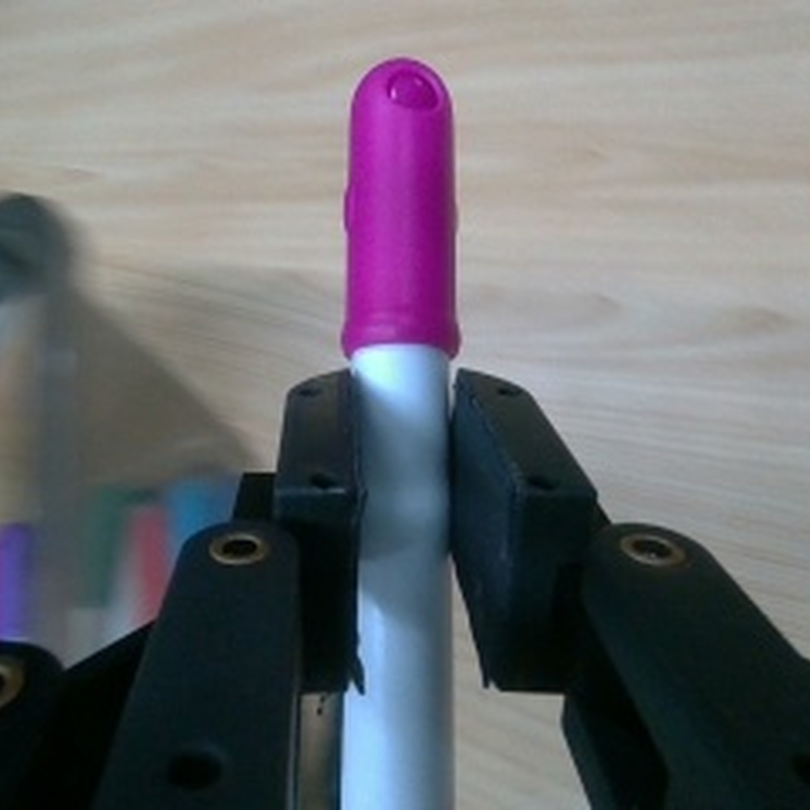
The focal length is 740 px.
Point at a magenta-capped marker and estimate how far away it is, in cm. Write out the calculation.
Position in the image: (403, 123)
Endpoints: (345, 207), (453, 207)
Span in the image = 453 - 345 = 108 px
Physical span ≈ 1.5 cm
Depth = focal length · physical span / span in the image = 740 · 1.5 / 108 = 10.3 cm
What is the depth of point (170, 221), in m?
0.369
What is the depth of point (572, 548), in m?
0.075
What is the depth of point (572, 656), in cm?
7.6
